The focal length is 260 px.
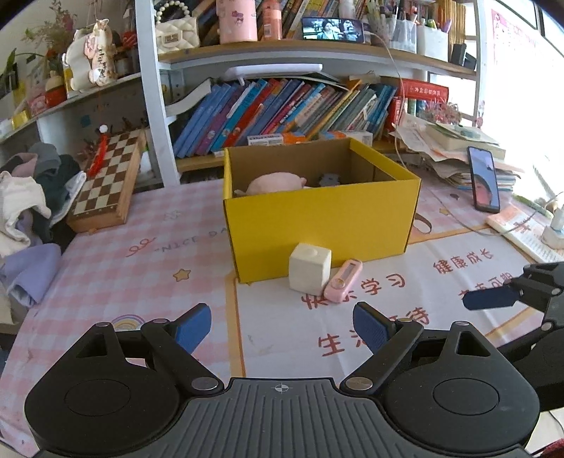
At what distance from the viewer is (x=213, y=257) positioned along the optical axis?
0.37 m

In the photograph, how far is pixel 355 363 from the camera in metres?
0.23

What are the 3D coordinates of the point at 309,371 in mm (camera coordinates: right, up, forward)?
(25, -121, 225)

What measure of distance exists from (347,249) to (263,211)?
122mm

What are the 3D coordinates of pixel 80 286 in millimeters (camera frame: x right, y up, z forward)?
(-321, -70, 322)

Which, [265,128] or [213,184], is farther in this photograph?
[265,128]

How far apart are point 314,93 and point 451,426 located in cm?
72.0

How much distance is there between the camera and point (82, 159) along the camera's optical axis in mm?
604

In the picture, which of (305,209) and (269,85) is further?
(269,85)

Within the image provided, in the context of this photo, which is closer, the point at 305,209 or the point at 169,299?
the point at 305,209

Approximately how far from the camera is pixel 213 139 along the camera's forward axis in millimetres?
640

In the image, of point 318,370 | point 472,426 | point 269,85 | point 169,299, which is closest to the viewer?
point 472,426

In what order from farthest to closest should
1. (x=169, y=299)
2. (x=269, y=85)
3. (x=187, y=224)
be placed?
(x=269, y=85) → (x=187, y=224) → (x=169, y=299)

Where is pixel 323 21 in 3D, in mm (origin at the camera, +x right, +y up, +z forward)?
(97, 533, 461)

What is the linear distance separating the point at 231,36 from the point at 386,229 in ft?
1.67

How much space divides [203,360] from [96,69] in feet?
1.99

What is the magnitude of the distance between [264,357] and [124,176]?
18.58 inches

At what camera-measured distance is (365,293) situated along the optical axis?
30.1 cm

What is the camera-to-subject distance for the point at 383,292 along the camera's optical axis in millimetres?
300

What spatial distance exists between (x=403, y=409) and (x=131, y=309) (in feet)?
1.10

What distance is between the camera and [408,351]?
0.07 metres

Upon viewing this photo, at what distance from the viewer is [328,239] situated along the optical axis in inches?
12.16

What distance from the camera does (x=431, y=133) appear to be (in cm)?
57.0
